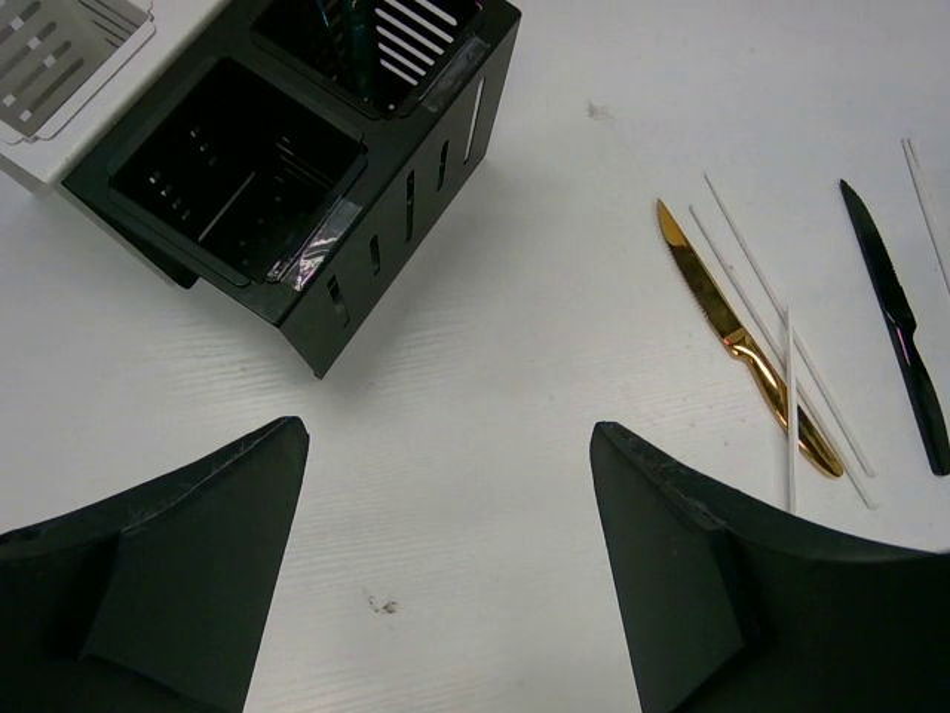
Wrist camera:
Operator: Nudge the black knife located at (x=898, y=318) a little rightward in the picture: are the gold knife located at (x=739, y=345) and the black knife located at (x=898, y=318) then further apart or closer together?
Robot: further apart
Operator: A cursor meant for the black knife located at (x=898, y=318) was placed on the gold knife located at (x=739, y=345) by mistake. Which direction, as seen in this photo, corrects it: left or right?
Robot: right
